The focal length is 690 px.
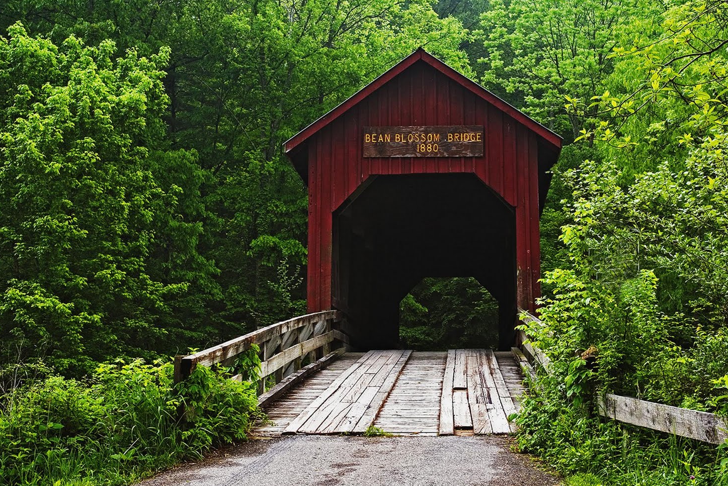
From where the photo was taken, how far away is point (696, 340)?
5.28m

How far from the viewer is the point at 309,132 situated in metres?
10.9

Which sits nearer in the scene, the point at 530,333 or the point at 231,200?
the point at 530,333

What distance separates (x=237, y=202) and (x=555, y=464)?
15385 millimetres

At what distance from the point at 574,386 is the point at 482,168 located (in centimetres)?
611

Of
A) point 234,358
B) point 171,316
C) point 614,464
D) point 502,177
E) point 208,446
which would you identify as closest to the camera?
point 614,464

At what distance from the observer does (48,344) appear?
42.4ft

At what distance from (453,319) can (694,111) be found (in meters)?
15.6

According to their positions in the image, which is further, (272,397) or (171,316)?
(171,316)

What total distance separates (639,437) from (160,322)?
15066 mm

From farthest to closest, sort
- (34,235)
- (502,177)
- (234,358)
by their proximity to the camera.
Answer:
1. (34,235)
2. (502,177)
3. (234,358)

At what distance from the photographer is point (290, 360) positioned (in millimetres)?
7887

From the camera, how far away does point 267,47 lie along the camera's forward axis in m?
19.3

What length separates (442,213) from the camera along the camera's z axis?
16573 mm

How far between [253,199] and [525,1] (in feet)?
37.2

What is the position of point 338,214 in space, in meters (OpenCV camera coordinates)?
(-0.42, -0.47, 11.31)

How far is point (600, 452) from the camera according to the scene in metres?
4.43

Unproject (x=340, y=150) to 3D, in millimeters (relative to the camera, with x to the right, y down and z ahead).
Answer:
(-375, -1448, 10885)

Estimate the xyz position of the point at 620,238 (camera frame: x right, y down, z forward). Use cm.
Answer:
(219, -4, 585)

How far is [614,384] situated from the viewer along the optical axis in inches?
187

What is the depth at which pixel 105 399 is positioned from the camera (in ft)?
18.0

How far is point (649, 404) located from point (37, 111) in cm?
1295

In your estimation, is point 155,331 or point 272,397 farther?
point 155,331
